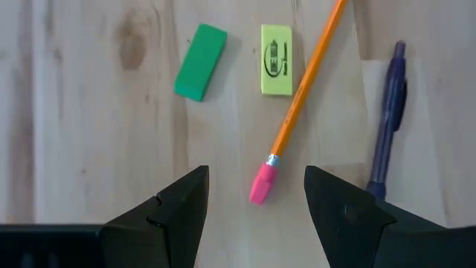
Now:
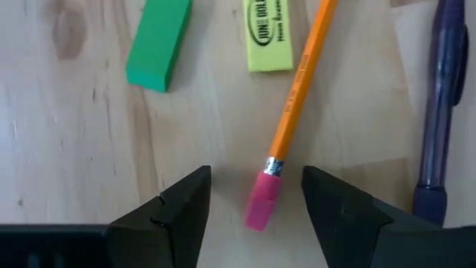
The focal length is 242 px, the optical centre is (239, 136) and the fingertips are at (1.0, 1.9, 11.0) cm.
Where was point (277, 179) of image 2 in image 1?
[276, 169]
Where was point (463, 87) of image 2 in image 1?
[401, 119]
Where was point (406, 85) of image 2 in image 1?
[366, 114]
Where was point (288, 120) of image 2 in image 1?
[285, 129]
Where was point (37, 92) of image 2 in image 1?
[104, 93]
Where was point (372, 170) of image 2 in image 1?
[339, 170]
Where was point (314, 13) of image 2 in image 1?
[309, 58]
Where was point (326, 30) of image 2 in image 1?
[316, 71]
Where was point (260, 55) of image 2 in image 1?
[270, 83]
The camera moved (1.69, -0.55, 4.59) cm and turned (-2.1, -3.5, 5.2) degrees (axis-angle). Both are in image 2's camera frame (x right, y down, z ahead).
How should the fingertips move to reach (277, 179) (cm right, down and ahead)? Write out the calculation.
In image 1: (276, 169)
Lens distortion: small
Without the rotation = (276, 169) rotated by (2.1, 3.5, -5.2) degrees = (294, 156)
Parallax in y = 156 - 179 = -23 px
Pixels from centre = 156 - 136 = 20 px
Depth = (focal length * move down - pixels from centre * move ahead) / parallax = (242 * (-0.55) - 20 * 4.59) / (-23) = (-133.1 - 91.8) / (-23) = -224.9 / (-23) = 9.8 cm
Right of the camera = (x - centre x) * depth / focal length = (277 - 239) * 9.8 / 242 = 1.5 cm
Down from the camera = (y - centre y) * depth / focal length = (179 - 136) * 9.8 / 242 = 1.7 cm
From the fingertips = (right, down, depth) - fingertips = (1.5, 1.7, 9.8) - (1.0, 1.9, 11.0) = (0.5, -0.2, -1.2) cm
Between the fingers? yes
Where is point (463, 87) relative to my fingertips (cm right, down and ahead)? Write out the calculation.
In image 1: (401, 119)
Lens distortion: small
Without the rotation = (401, 119) rotated by (2.1, 3.5, -5.2) degrees = (421, 93)
Parallax in x = 421 - 463 = -42 px
Pixels from centre = 421 - 239 = 182 px
Depth = (focal length * move right - pixels from centre * move ahead) / parallax = (242 * 1.69 - 182 * 4.59) / (-42) = (408.98 - 835.38) / (-42) = -426.4 / (-42) = 10.2 cm
Right of the camera: about 9.6 cm
Down from the camera: about -2.1 cm
From the fingertips = (right, down, depth) - fingertips = (9.6, -2.1, 10.2) - (1.0, 1.9, 11.0) = (8.6, -4.0, -0.8) cm
Between the fingers? no
